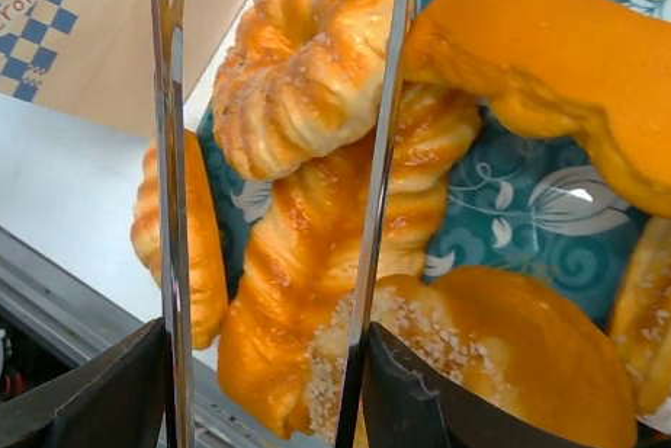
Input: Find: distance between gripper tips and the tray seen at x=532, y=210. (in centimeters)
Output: about 20 centimeters
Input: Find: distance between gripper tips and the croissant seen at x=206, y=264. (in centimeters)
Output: about 18 centimeters
